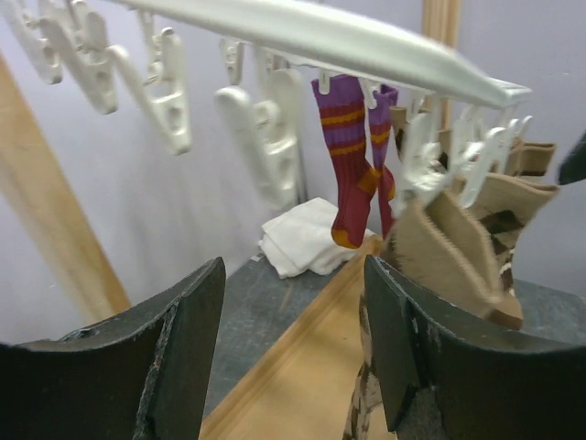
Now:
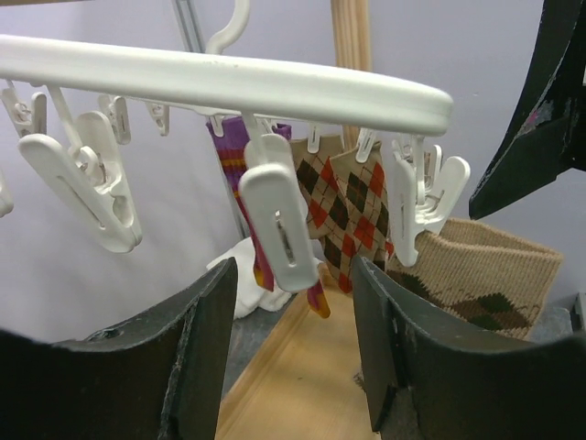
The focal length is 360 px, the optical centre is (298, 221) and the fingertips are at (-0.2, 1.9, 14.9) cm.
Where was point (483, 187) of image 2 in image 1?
[578, 153]
